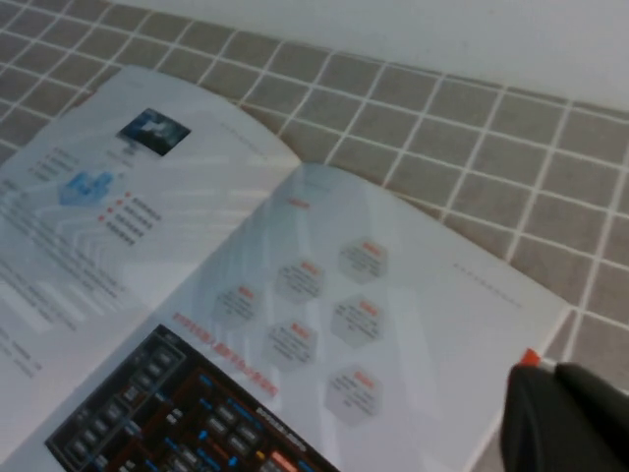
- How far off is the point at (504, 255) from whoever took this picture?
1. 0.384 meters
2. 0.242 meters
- 1
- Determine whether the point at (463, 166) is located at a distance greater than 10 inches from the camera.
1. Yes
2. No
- 1
